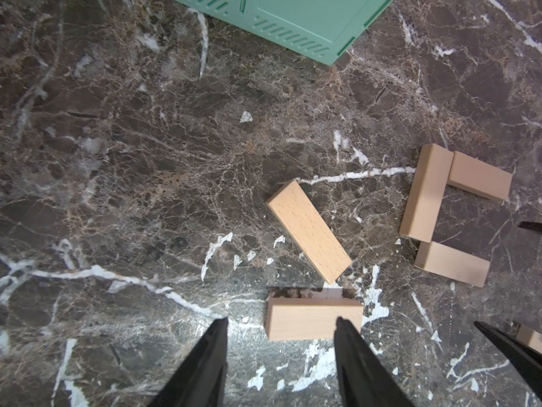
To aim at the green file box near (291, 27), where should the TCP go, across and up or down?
Pointing the fingers straight at the green file box near (291, 27) calls for a shift of 6 mm right and 120 mm up.

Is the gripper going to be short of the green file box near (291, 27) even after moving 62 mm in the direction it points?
Yes

